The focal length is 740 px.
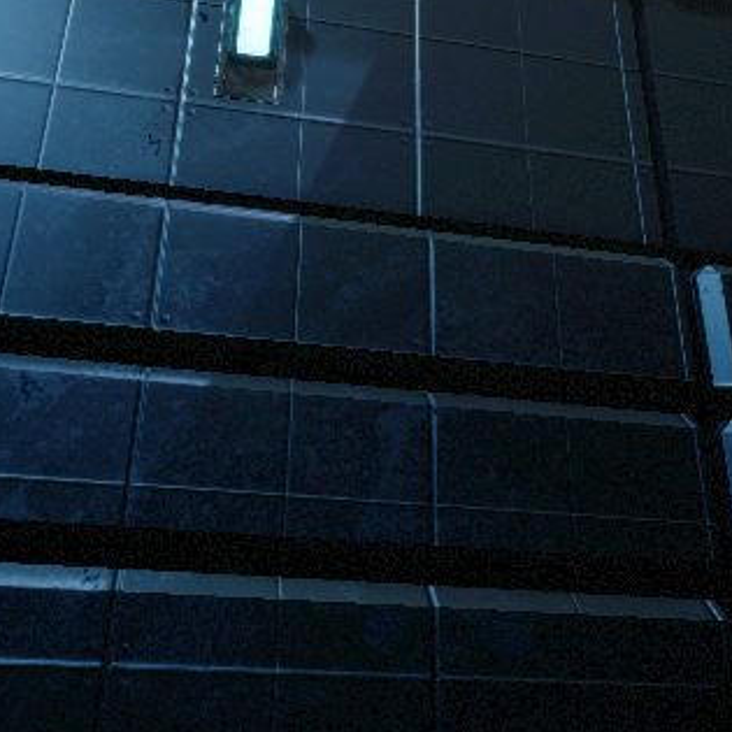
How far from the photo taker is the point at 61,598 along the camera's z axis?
11.2 feet

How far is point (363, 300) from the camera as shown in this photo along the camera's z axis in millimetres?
4078

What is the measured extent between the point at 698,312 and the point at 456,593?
2.28 metres

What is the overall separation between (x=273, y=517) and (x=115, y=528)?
74 centimetres

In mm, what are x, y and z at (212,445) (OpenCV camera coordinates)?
(-769, 367, 3721)

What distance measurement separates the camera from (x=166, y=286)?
380 cm

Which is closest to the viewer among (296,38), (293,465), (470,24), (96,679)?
(96,679)

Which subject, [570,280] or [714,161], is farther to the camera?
[714,161]

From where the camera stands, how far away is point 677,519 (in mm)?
4315

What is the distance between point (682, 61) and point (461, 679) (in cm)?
433

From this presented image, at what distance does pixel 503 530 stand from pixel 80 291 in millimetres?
2462

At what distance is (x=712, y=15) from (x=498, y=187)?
7.99 ft

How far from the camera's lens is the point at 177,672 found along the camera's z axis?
3.51 meters

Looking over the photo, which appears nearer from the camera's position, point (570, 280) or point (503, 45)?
point (570, 280)

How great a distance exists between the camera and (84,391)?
360 centimetres

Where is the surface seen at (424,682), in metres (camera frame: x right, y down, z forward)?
(0.24, 1.41, 3.80)

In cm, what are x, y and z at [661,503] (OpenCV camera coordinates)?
(153, 67, 431)

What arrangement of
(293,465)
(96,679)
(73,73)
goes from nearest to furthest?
(96,679) → (293,465) → (73,73)

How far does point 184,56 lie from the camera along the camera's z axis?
4.30m

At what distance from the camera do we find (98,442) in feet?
11.7

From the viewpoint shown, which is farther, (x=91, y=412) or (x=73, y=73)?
(x=73, y=73)

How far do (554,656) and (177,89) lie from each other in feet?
12.0

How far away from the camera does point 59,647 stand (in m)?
3.39
